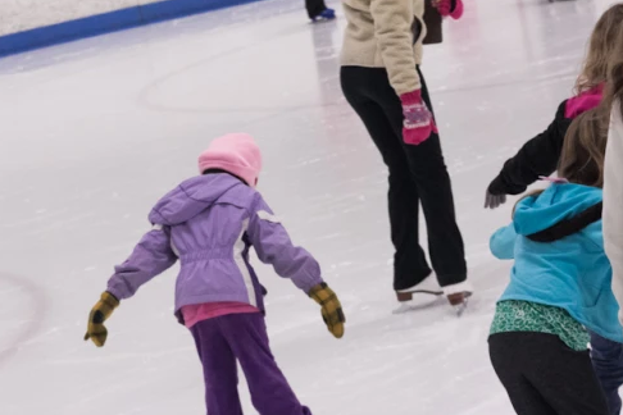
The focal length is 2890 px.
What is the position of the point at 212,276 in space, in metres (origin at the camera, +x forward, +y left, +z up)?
(6.66, 0.23, -0.16)

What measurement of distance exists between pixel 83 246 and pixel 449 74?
5.11 meters

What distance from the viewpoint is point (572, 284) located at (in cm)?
538

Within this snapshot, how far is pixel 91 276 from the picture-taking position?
11.3 metres

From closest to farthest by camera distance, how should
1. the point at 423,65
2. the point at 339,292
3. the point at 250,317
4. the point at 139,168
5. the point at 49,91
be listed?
1. the point at 250,317
2. the point at 339,292
3. the point at 139,168
4. the point at 423,65
5. the point at 49,91

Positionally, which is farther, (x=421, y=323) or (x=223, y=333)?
(x=421, y=323)

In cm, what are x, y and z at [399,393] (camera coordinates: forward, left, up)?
(779, -24, -50)

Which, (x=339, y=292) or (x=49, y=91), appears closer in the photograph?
(x=339, y=292)

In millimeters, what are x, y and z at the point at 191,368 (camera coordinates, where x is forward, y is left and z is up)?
(8889, 368, -495)

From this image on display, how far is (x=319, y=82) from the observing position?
18575 mm

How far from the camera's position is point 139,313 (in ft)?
33.7

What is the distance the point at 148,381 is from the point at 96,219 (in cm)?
449

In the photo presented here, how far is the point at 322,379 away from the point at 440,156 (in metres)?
1.02

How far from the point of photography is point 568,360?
17.4 ft

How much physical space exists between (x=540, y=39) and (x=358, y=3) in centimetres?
928

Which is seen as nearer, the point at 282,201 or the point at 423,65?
the point at 282,201

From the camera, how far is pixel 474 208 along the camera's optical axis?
36.5ft

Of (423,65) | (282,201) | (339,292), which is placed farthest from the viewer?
(423,65)

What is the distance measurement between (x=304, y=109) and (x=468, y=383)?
9.02 metres

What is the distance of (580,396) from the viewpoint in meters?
5.26

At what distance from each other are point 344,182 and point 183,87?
7.30 metres

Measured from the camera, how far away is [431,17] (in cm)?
906

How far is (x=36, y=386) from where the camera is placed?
29.8 feet
